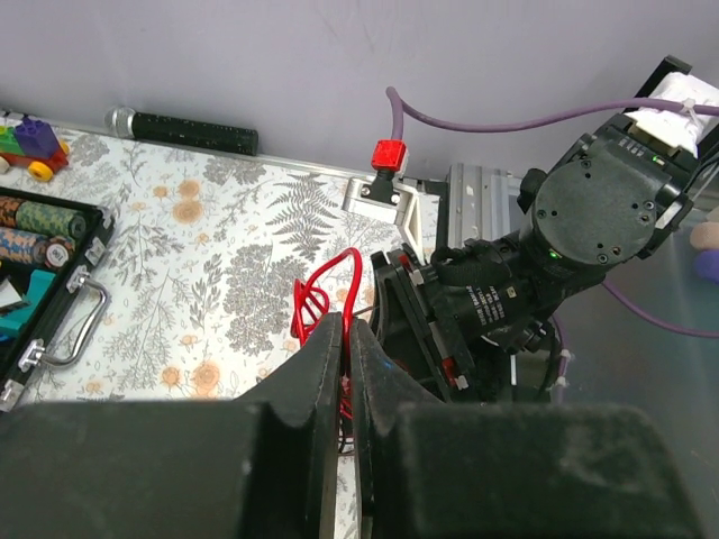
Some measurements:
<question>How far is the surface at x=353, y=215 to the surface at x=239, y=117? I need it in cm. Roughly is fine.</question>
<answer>approx. 23 centimeters</answer>
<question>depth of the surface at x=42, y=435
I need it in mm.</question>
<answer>approx. 32 millimeters</answer>
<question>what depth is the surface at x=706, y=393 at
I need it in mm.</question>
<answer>approx. 529 millimeters</answer>
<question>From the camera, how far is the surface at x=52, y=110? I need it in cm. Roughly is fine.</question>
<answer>approx. 70 centimeters</answer>
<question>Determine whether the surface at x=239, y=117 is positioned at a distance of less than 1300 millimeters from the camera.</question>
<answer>yes</answer>
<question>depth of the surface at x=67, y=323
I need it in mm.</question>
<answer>approx. 504 millimeters</answer>
